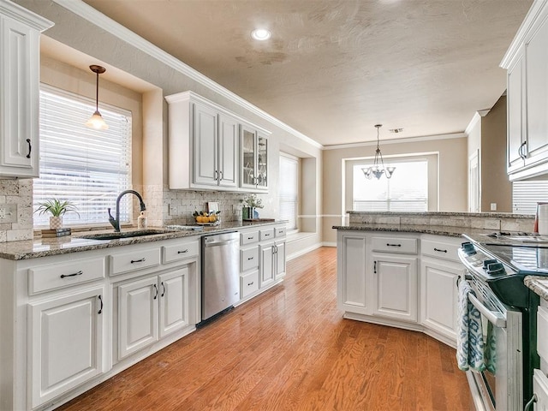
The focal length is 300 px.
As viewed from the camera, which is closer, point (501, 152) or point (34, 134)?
point (34, 134)

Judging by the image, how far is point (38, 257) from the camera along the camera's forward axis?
5.14ft

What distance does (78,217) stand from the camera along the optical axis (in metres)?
2.68

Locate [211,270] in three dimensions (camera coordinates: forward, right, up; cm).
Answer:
(287, -60, -61)

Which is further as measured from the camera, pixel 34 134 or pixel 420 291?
pixel 420 291

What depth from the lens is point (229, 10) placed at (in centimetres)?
238

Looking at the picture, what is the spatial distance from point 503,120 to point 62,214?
19.5 feet

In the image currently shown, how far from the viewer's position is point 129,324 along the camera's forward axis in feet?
6.86

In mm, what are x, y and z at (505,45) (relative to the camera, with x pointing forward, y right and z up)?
(2953, 2255, 1555)

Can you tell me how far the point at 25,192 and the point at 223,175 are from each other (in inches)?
74.1

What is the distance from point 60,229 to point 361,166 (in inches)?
276

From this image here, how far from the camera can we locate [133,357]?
2180 mm

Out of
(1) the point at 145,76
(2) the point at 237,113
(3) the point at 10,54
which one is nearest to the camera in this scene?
(3) the point at 10,54

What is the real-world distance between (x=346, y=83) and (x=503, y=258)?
306 centimetres

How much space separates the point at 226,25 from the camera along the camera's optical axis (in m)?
2.57

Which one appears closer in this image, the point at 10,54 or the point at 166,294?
the point at 10,54

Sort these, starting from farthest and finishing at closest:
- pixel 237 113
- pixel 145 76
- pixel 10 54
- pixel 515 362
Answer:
1. pixel 237 113
2. pixel 145 76
3. pixel 10 54
4. pixel 515 362

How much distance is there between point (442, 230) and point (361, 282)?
87cm

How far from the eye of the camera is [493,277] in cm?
118

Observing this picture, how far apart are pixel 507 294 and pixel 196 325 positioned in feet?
8.08

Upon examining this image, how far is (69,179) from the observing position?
2.62m

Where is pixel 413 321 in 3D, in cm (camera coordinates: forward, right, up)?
(274, 126, -105)

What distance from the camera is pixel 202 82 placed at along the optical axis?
3.64m
